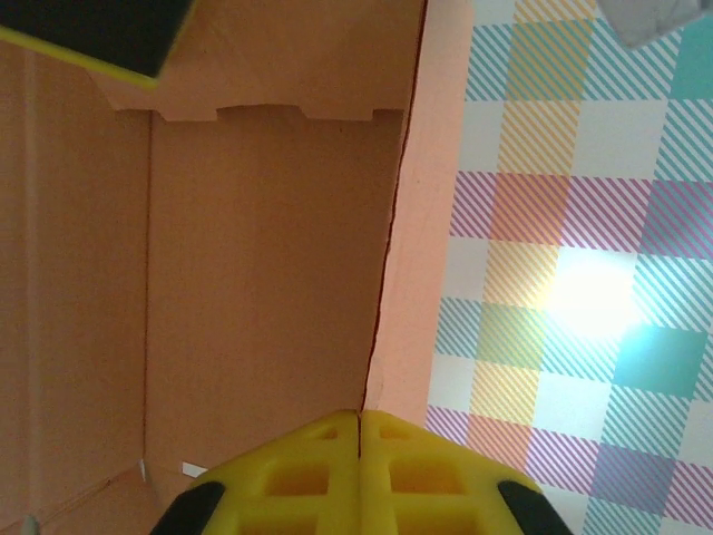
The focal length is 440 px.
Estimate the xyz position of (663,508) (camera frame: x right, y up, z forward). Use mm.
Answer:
(415, -319, 577)

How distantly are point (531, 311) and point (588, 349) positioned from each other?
8.6 centimetres

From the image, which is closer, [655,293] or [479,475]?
[479,475]

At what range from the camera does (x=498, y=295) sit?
0.59 meters

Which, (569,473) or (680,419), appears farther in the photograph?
(569,473)

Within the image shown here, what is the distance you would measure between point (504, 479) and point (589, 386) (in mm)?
607

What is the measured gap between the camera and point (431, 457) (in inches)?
2.77

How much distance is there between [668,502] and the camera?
57.3 centimetres

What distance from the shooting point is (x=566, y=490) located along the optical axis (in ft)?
2.04

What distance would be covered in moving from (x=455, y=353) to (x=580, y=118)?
0.35m

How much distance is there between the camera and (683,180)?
0.49m

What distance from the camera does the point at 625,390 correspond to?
564 millimetres

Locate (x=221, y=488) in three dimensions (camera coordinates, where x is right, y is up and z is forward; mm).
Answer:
(-19, -32, 62)

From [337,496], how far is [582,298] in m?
0.58

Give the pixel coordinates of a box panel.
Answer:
(256,256)

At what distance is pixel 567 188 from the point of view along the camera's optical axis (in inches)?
21.16

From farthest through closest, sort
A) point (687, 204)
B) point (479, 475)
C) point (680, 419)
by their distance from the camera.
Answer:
point (680, 419) > point (687, 204) > point (479, 475)

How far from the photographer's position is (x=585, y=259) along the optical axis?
548 mm
